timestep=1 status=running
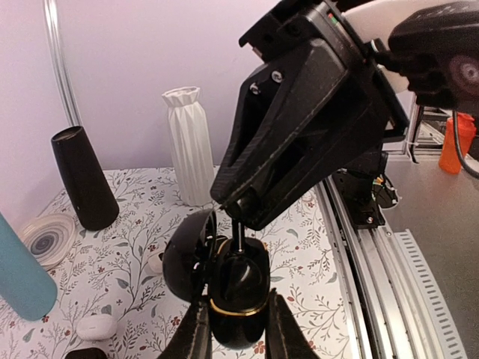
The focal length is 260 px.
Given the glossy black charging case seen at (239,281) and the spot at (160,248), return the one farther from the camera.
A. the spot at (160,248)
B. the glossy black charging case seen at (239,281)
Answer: A
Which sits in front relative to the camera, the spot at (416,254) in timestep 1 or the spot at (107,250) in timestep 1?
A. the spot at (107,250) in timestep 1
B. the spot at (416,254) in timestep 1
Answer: B
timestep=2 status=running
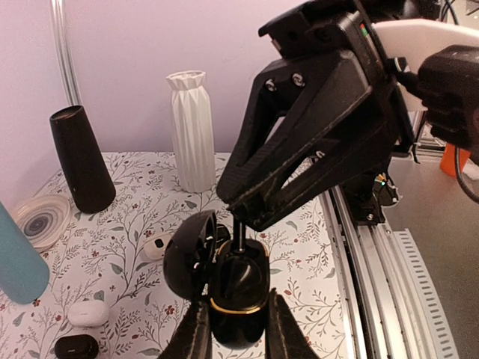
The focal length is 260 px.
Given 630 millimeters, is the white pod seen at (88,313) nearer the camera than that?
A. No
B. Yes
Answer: B
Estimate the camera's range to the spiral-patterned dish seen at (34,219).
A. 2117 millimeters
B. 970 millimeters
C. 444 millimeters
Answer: C
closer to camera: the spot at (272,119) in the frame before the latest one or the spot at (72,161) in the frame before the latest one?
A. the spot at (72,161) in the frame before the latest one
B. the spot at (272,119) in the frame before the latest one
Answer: B
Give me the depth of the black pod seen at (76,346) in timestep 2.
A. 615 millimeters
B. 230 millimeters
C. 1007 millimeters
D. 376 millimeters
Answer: B
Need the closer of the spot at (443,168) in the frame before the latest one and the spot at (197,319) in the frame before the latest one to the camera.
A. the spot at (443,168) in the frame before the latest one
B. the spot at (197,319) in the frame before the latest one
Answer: B
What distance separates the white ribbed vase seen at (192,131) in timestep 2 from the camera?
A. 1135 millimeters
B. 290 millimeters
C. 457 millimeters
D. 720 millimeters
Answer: C
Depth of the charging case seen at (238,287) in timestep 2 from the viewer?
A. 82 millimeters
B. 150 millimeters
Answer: A
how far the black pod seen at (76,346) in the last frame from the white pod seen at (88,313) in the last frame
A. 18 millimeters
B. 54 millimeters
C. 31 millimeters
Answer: B
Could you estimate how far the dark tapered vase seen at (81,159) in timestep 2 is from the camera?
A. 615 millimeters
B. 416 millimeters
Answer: B
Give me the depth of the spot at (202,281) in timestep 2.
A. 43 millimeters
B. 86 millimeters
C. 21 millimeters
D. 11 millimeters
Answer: B
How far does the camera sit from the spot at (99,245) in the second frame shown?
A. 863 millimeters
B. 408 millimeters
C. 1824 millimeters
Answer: B
